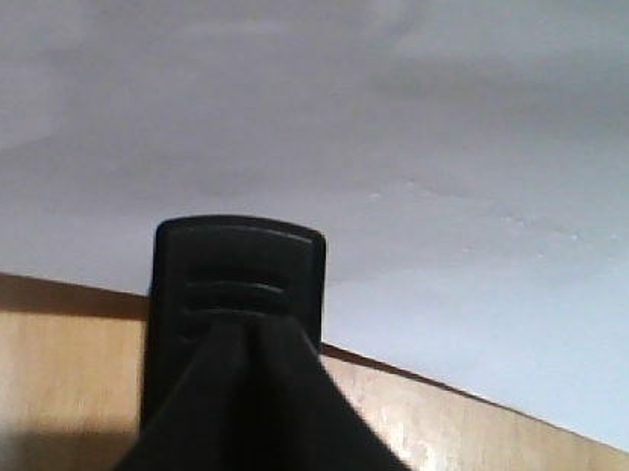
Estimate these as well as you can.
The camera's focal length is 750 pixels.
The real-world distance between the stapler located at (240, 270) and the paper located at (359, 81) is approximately 6 inches.
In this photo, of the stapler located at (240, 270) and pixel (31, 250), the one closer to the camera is the stapler located at (240, 270).
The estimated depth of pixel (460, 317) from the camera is 9 inches.
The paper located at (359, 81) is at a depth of 10 inches.
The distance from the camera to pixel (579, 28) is 11 inches.
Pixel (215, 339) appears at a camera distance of 4 inches.
